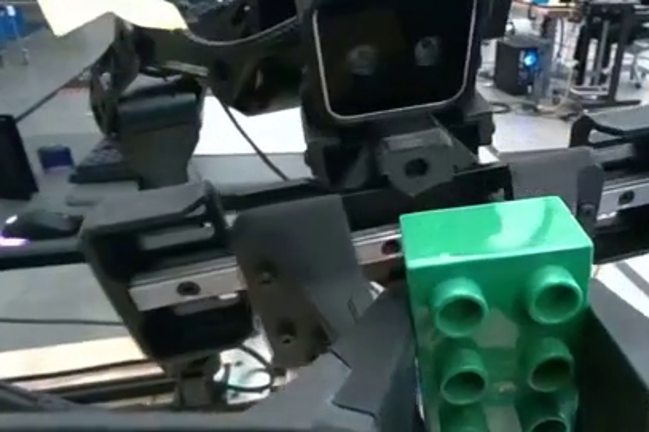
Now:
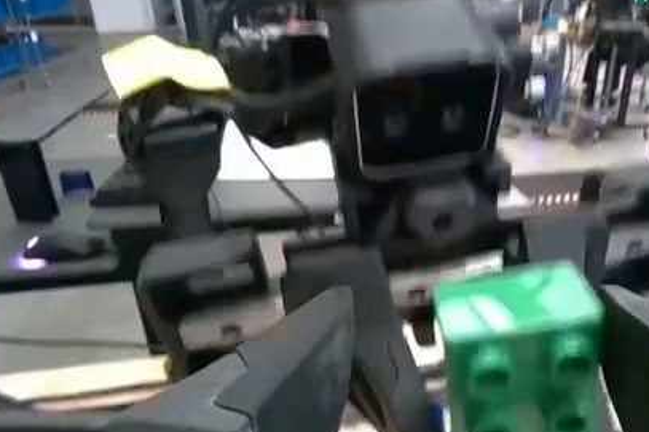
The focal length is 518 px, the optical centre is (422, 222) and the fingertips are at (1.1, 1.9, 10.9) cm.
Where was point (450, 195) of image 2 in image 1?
[424, 138]
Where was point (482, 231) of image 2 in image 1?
[461, 179]
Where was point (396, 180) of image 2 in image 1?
[365, 123]
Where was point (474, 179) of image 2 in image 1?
[452, 129]
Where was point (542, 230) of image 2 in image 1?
[530, 171]
